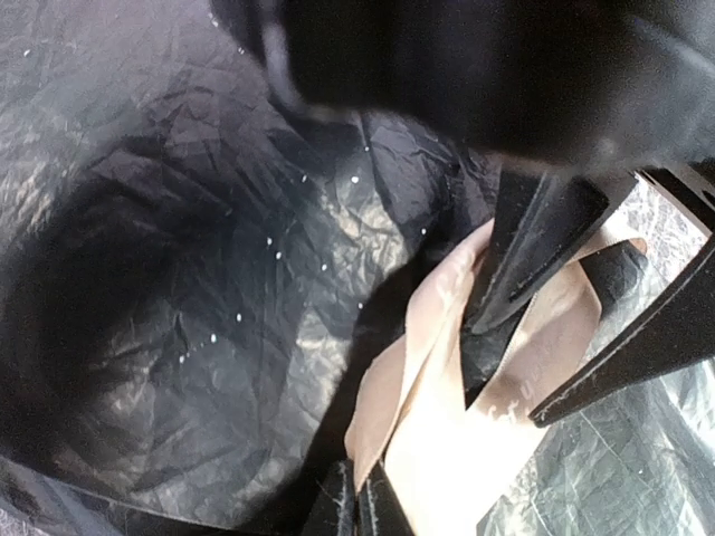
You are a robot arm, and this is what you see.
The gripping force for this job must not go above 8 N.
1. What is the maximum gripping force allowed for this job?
8 N
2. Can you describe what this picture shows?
Black gripper fingers are at a pale pinkish ribbon-like strip with faint white lettering, above a crinkled, shiny black plastic sheet.
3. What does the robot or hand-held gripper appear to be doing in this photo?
Handling a strip of fabric
4. Work out how far point (520, 456) is from the ribbon at (458, 447). (in centimetres) Reply in plain English.
~3.1 cm
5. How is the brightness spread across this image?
Uneven, with dark shadows and bright glare
